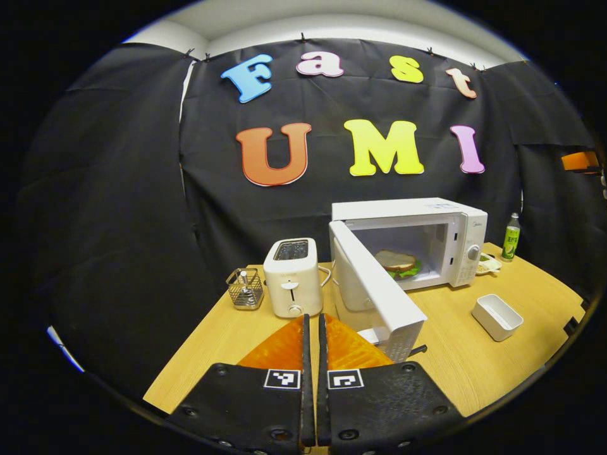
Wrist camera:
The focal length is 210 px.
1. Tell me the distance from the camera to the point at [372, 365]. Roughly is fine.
3 inches.
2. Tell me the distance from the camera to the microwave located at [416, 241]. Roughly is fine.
23 inches.
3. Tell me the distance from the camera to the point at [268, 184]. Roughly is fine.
31 inches.
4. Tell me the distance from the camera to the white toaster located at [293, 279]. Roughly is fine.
16 inches.
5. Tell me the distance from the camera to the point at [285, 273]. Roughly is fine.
16 inches.
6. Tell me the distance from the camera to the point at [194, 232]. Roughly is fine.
32 inches.
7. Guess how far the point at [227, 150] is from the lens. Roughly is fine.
30 inches.
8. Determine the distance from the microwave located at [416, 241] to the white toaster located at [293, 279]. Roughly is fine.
17 inches.
